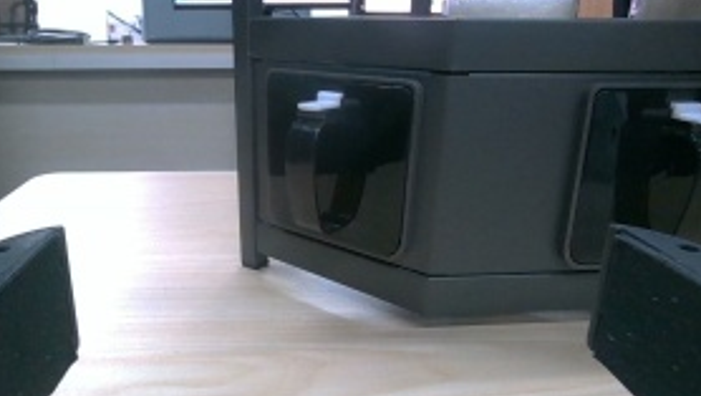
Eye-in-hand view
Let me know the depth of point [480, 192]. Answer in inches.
About 10.3 inches
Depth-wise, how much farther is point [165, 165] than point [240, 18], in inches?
About 51.0 inches
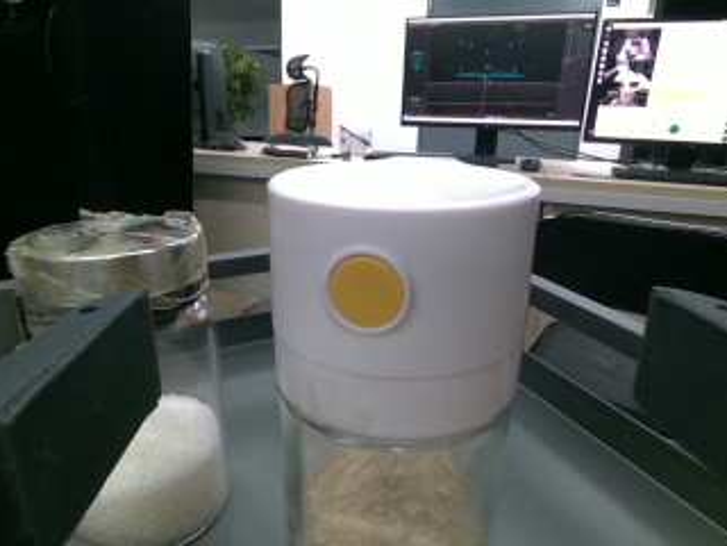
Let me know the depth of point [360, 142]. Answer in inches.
About 71.5 inches
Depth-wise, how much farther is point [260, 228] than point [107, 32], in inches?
About 15.4 inches
